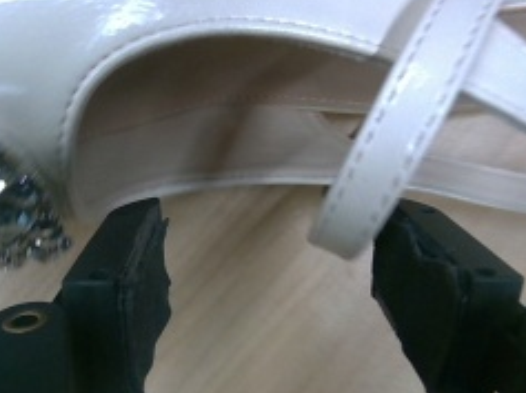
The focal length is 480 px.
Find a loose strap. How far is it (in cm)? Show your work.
Pixel: (402, 118)
Edge pixels: (378, 98), (439, 130)
Apparent size = √((439 - 378)² + (130 - 98)²) = 69 px
Real size ≈ 1.1 cm
Distance from the camera = focal length × real size / apparent size = 480 × 1.1 / 69 = 7.7 cm
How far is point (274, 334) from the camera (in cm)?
15.3
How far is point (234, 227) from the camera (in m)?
0.150
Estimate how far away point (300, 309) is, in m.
0.153
